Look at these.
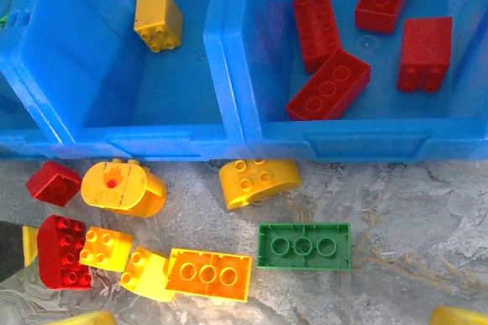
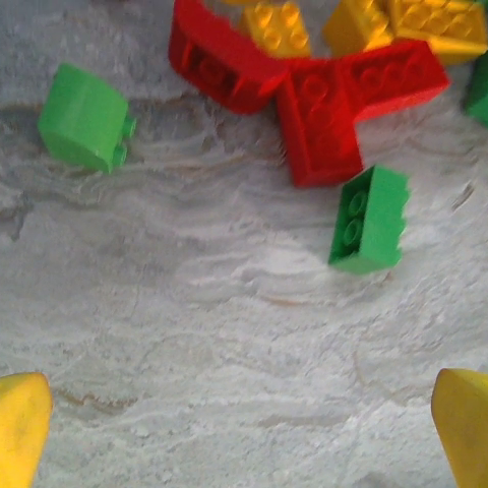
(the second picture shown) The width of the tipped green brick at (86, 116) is 0.041m.
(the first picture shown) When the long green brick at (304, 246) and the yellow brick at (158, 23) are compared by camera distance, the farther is the yellow brick.
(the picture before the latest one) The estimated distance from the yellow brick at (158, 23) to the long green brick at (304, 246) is 0.240m.
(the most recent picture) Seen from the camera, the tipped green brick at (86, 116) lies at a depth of 0.168m.
